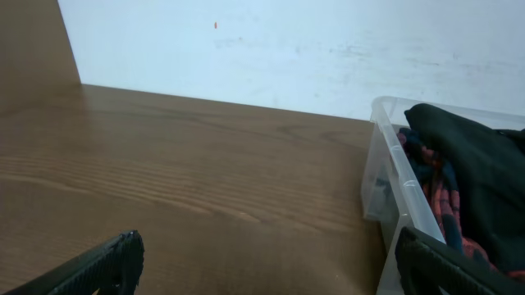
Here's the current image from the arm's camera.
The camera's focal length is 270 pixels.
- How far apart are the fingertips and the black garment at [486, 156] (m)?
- 0.217 m
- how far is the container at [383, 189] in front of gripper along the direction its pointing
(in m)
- 0.190 m
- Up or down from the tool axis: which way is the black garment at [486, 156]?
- Down
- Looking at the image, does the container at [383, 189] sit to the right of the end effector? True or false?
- True
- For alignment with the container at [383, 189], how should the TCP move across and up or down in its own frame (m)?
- Right: 0.142 m and down: 0.111 m
